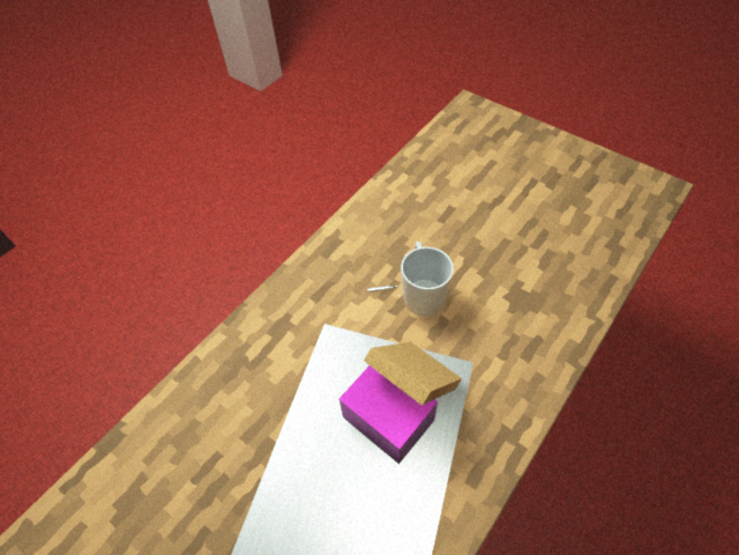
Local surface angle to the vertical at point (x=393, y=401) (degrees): 90
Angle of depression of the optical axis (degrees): 55
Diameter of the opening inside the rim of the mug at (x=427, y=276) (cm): 7.7
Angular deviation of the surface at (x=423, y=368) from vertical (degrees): 38
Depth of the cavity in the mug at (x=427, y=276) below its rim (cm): 8.3
